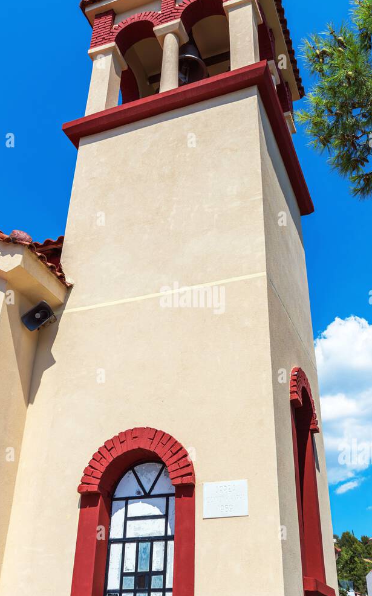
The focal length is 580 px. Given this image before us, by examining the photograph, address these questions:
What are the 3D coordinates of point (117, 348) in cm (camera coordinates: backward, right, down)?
(-734, -87, 64)

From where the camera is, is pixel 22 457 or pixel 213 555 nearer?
pixel 213 555

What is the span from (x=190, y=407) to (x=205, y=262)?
1.96 meters

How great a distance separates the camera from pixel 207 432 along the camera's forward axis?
6.25 metres

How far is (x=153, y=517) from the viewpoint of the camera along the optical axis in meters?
6.30

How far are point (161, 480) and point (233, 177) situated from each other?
415 cm

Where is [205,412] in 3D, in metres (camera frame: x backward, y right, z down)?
(-6.38, 0.22, 1.28)

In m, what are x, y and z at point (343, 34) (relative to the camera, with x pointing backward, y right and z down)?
(-7.54, 2.02, -3.37)

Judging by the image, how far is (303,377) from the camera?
760cm

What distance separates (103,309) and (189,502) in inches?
116

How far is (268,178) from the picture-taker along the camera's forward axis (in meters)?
8.36

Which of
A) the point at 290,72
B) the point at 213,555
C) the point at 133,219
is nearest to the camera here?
the point at 213,555

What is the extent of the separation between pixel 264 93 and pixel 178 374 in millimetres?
4688

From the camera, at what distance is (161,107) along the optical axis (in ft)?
30.2

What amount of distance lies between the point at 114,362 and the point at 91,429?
890mm

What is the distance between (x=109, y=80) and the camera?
10.4m

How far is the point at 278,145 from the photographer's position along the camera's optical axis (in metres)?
9.69

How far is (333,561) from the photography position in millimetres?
8350

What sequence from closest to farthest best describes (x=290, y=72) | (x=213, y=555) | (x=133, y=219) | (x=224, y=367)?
(x=213, y=555)
(x=224, y=367)
(x=133, y=219)
(x=290, y=72)

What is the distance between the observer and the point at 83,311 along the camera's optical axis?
7.91 metres

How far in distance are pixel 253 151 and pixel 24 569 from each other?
600 cm

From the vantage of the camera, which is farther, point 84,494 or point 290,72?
point 290,72

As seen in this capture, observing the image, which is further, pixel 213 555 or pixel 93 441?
pixel 93 441
